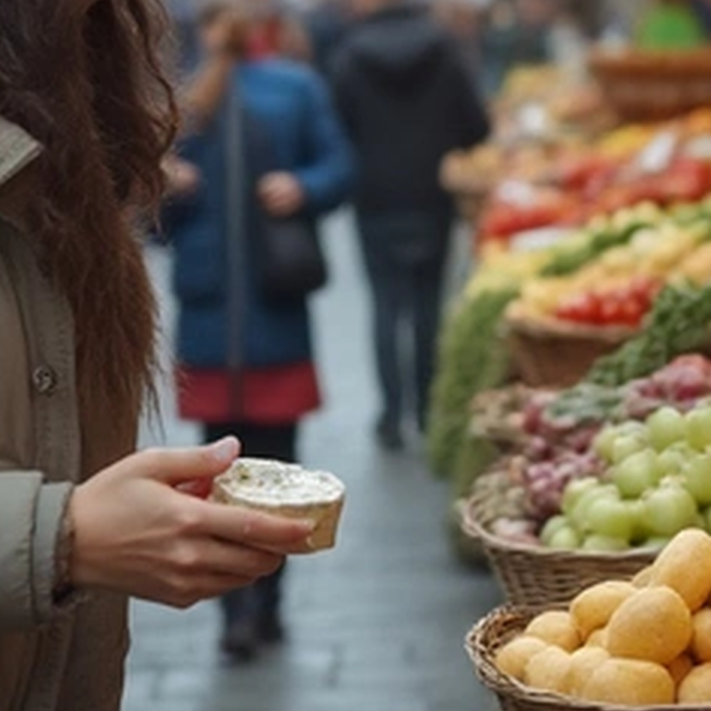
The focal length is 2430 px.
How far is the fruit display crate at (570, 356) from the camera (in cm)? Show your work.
Endpoints: (506, 320), (632, 335)
Real span ≈ 32.6 cm
Apparent span = √((632 - 506)² + (335 - 320)²) = 127 px
Distance from the camera = focal length · real span / apparent span = 2430 · 32.6 / 127 = 623.8 cm
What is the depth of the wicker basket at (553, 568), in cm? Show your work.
Endpoints: (457, 508), (654, 560)
Real span ≈ 32.5 cm
Apparent span = √((654 - 457)² + (560 - 508)²) = 204 px
Distance from the camera = focal length · real span / apparent span = 2430 · 32.5 / 204 = 387.1 cm
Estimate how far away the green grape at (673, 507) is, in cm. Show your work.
Endpoints: (640, 510), (698, 510)
Real span ≈ 9.5 cm
Apparent span = 698 - 640 = 58 px
Distance from the camera = focal length · real span / apparent span = 2430 · 9.5 / 58 = 398.0 cm
